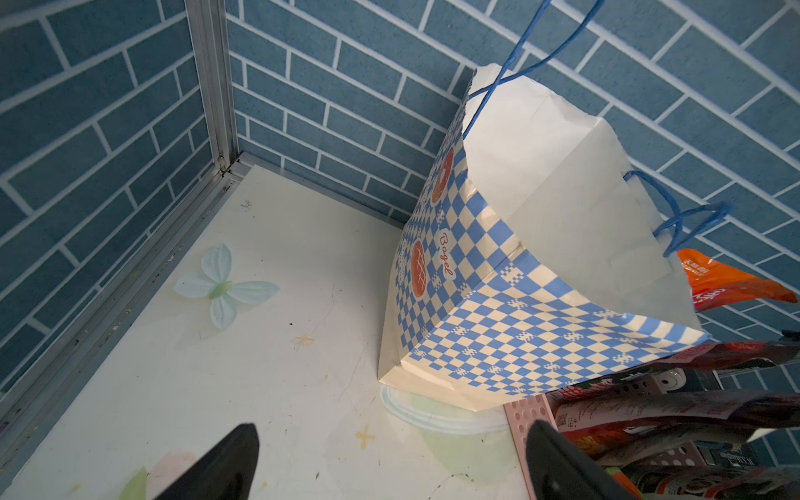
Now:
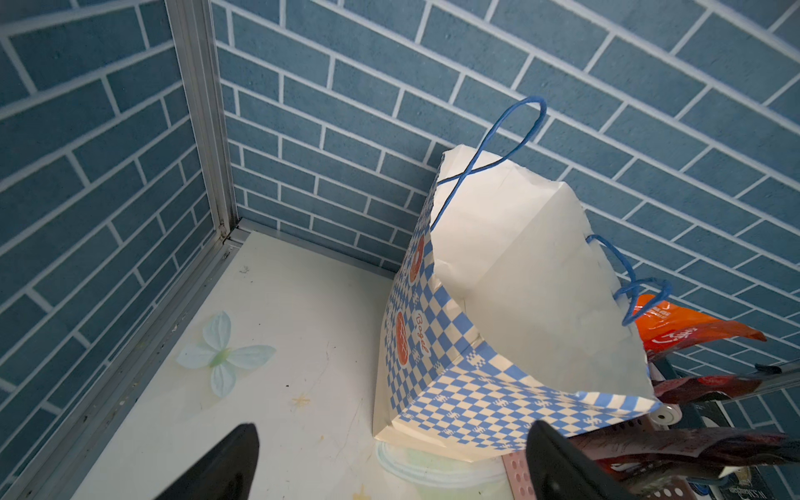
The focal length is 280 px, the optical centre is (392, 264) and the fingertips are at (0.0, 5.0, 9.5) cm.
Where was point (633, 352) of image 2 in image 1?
[674, 288]
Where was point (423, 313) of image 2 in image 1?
[450, 230]
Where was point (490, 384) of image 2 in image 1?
[519, 311]
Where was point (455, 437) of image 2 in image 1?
[467, 378]
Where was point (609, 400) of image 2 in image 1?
[655, 327]
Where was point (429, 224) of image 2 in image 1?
[460, 133]
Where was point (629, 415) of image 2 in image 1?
[669, 350]
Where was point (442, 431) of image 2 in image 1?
[454, 370]
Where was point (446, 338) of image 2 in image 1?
[477, 253]
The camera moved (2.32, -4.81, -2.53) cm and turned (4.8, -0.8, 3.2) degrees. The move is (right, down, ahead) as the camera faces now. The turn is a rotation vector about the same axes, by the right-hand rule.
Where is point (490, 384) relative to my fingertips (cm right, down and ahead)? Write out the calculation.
Match in image 1: (519, 311)
Lens distortion: small
Without the rotation = (519, 311) rotated by (-4.8, 0.8, -3.2) degrees = (529, 328)
Shift in y = 328 − 384 = -56 px
Pixels from centre = 328 − 264 = 64 px
Depth = (focal length × move down − pixels from centre × move ahead) ÷ shift = (280 × (-4.81) − 64 × (-2.53)) ÷ (-56) = (-1346.8 − (-161.92)) ÷ (-56) = -1184.88 ÷ (-56) = 21.2 cm
Right of the camera ≈ 7.5 cm
Down from the camera ≈ 8.5 cm
Offset = (right, down, depth) − fingertips = (7.5, 8.5, 21.2) − (0.0, 5.0, 9.5) = (7.5, 3.5, 11.7) cm
Between the fingers? no
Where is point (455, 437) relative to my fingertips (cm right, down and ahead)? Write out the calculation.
Match in image 1: (467, 378)
Lens distortion: small, but non-square pixels can throw off triangulation
Depth by eye ≈ 31.9 cm
Right of the camera ≈ 7.2 cm
Down from the camera ≈ 18.3 cm
Offset = (right, down, depth) − fingertips = (7.2, 18.3, 31.9) − (0.0, 5.0, 9.5) = (7.2, 13.3, 22.4) cm
Between the fingers? no
